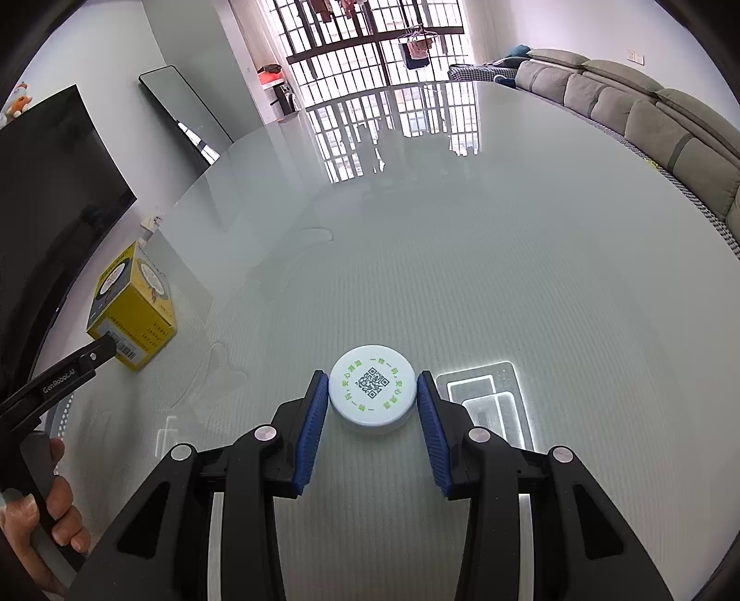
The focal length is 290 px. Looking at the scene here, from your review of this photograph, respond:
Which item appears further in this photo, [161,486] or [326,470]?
[326,470]

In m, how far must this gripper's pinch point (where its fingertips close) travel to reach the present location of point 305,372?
0.041

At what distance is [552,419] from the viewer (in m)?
0.102

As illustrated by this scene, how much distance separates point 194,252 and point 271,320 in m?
0.185

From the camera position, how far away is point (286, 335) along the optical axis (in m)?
0.167

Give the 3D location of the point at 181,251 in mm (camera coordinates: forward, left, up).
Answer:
(293, 238, 80)

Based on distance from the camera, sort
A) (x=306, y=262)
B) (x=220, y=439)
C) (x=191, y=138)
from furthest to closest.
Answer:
1. (x=191, y=138)
2. (x=306, y=262)
3. (x=220, y=439)

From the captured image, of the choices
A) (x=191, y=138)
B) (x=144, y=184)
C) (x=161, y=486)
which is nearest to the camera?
(x=161, y=486)

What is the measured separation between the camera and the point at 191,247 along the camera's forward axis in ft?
0.942

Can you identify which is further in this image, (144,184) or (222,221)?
(144,184)

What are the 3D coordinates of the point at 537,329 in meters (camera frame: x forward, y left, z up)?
(0.130, -0.087, -0.007)

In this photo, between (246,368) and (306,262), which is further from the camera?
(306,262)

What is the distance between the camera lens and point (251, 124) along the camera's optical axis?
64.96 inches

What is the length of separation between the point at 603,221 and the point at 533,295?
0.118 meters

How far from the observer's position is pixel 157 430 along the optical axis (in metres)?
0.144

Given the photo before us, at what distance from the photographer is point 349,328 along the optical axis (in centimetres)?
15.9

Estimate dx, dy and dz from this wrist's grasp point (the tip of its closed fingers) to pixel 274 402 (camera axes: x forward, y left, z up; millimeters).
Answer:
(12, 53, -10)

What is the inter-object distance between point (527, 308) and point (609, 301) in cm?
5.9

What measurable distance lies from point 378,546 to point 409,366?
3.15 inches

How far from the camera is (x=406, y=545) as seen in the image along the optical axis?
8.6 cm

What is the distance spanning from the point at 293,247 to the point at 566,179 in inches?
10.54

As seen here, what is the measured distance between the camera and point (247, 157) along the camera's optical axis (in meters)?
0.492

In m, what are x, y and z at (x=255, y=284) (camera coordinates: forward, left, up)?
(0.206, 0.089, 0.024)

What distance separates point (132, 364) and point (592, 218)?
403mm

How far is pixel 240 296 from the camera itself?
0.202 metres

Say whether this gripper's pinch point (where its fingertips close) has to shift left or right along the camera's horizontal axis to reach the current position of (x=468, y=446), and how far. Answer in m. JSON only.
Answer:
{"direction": "right", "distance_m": 0.026}

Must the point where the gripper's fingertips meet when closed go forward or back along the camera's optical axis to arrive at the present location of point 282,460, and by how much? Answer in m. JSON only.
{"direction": "back", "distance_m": 0.061}
